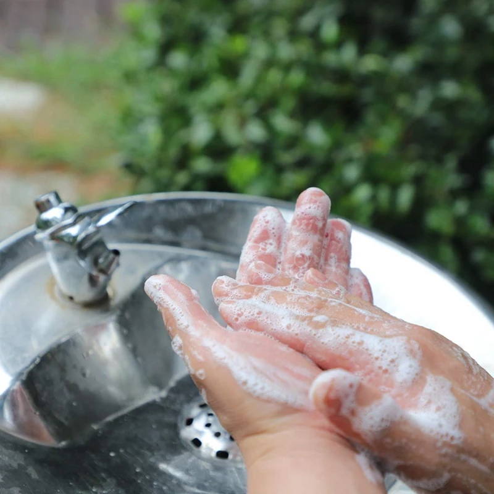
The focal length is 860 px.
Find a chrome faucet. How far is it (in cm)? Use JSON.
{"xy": [76, 247], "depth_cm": 69.9}
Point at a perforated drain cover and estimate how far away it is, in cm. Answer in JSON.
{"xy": [207, 435], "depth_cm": 71.1}
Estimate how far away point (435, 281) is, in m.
0.740
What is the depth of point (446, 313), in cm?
71.1
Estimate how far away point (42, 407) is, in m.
0.676
